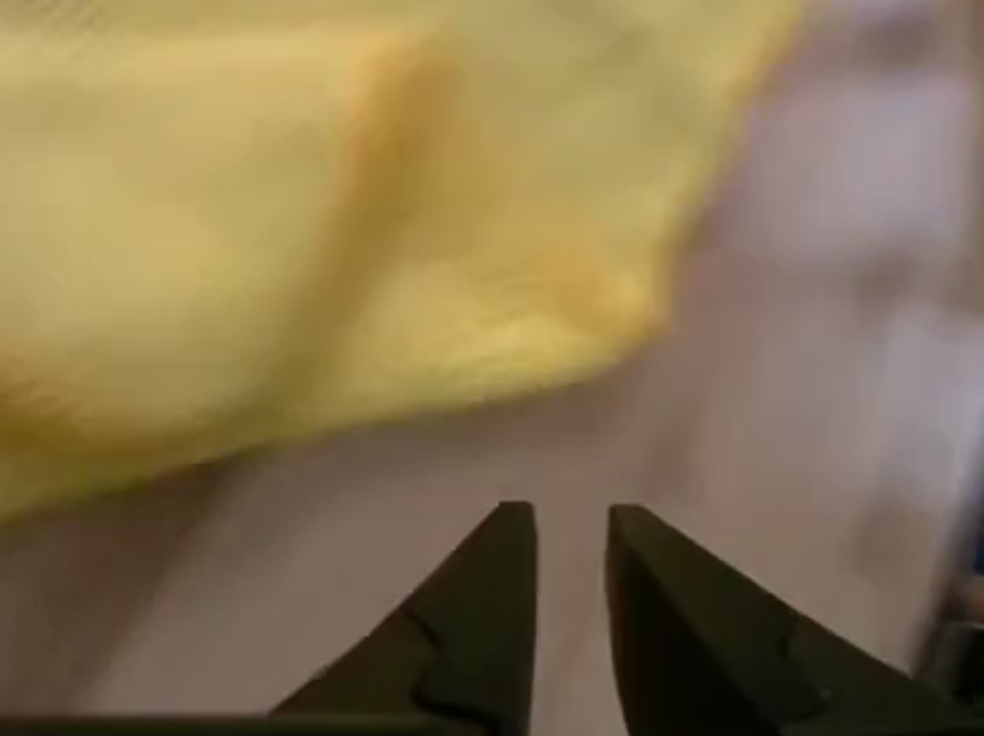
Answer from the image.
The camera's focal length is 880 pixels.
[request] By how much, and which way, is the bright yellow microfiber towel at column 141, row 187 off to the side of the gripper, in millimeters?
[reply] Left: 53 millimeters
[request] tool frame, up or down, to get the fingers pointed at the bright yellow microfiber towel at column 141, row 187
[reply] Up
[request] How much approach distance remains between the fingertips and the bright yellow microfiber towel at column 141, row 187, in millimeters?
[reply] 9 millimeters
